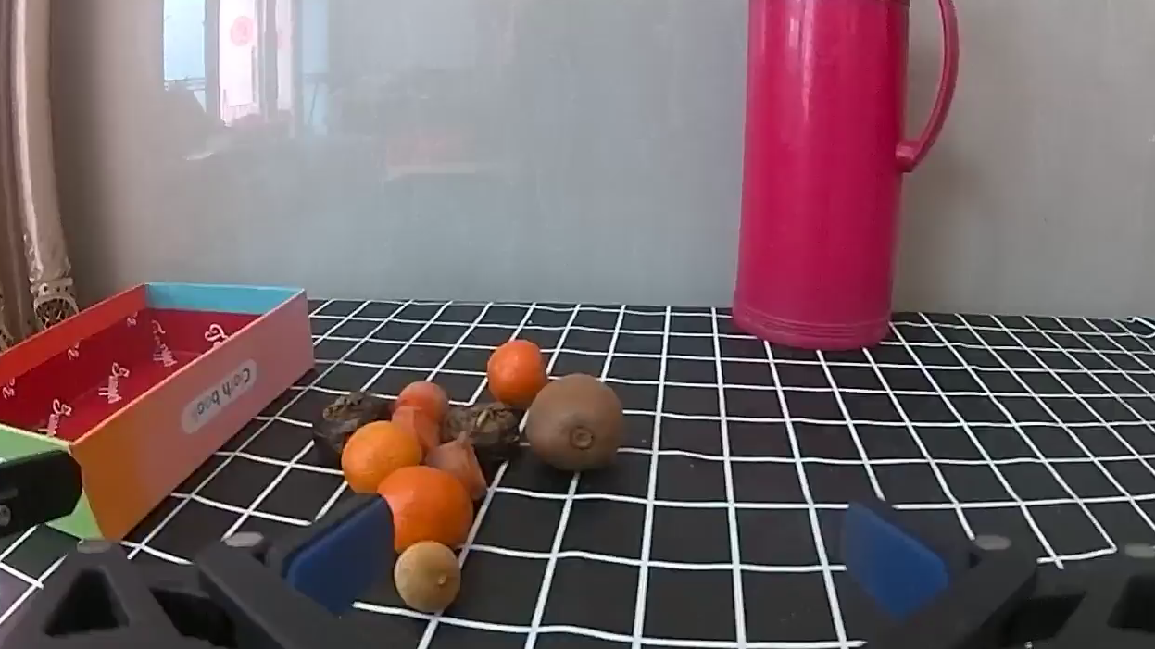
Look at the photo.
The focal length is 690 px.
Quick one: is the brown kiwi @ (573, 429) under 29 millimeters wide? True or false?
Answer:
False.
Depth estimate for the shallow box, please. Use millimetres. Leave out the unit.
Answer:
310
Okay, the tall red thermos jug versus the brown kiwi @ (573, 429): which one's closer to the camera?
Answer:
brown kiwi
